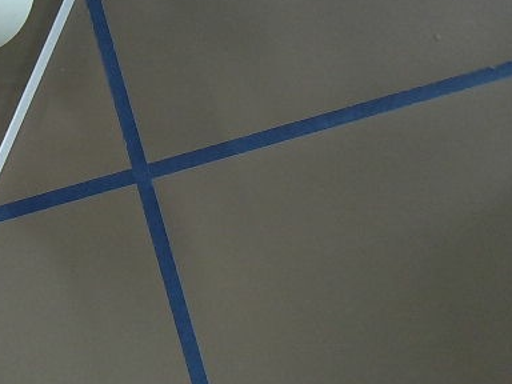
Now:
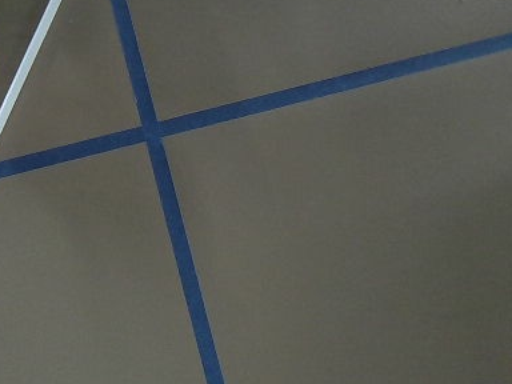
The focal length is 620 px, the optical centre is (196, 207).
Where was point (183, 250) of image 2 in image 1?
[174, 287]
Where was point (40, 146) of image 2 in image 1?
[35, 190]
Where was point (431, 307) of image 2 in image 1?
[417, 336]
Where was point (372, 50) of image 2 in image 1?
[351, 88]
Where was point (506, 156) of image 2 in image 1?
[485, 187]
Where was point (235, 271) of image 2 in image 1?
[225, 306]
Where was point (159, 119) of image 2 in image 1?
[148, 161]
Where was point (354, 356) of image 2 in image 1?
out of view
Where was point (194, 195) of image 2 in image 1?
[183, 233]
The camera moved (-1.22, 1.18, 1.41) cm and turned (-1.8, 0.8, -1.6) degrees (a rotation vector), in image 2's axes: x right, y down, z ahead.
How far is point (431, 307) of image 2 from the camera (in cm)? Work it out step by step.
Match in image 1: (417, 336)
Lens distortion: small
Corrected for the turn = (417, 336) rotated by (1.8, -0.8, 1.6) degrees = (403, 321)
Parallax in x = 403 − 431 = -28 px
Pixels from centre = 403 − 196 = 207 px
Depth = (focal length × move right − pixels from centre × move ahead) / parallax = (620 × (-1.22) − 207 × 1.41) / (-28) = (-756.4 − 291.87) / (-28) = -1048.27 / (-28) = 37.4 cm
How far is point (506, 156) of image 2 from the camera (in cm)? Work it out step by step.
Match in image 1: (485, 187)
Lens distortion: small
Corrected for the turn = (485, 187) rotated by (1.8, -0.8, 1.6) degrees = (476, 176)
Parallax in x = 476 − 506 = -30 px
Pixels from centre = 476 − 196 = 280 px
Depth = (focal length × move right − pixels from centre × move ahead) / parallax = (620 × (-1.22) − 280 × 1.41) / (-30) = (-756.4 − 394.8) / (-30) = -1151.2 / (-30) = 38.4 cm
